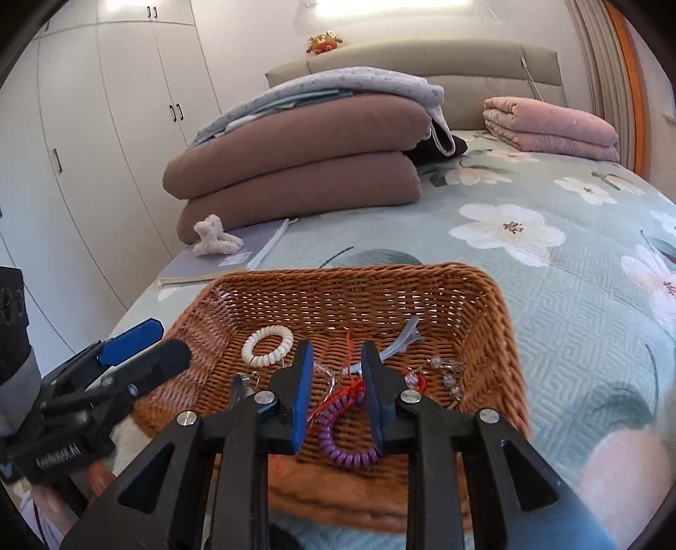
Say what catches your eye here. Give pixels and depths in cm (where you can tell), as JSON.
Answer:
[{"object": "purple coil bracelet", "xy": [344, 442]}, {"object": "white coil bracelet", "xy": [267, 345]}, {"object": "red cord", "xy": [358, 386]}, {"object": "grey hair clip", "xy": [399, 343], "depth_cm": 20.0}]

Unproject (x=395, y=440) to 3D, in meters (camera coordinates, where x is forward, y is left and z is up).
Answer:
(0.065, -0.017, -0.047)

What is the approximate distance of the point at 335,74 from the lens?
0.446 m

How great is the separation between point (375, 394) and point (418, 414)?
0.018 m

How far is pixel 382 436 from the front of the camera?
0.067 meters

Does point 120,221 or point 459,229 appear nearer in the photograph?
point 459,229

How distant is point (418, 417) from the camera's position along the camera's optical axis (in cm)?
6.8

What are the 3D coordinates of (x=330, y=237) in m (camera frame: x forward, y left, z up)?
(0.435, 0.011, 0.073)

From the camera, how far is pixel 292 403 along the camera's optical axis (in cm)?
7.6

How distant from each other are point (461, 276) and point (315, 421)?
15.7 cm

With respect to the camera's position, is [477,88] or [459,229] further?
[477,88]

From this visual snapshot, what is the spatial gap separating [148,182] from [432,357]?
1.505 metres

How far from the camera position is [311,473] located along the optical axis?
13.3cm

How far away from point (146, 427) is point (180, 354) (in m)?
0.102

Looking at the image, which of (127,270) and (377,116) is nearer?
(377,116)

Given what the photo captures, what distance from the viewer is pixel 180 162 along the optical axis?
0.502 m

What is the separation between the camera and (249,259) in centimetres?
40.7

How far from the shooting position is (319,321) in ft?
0.811
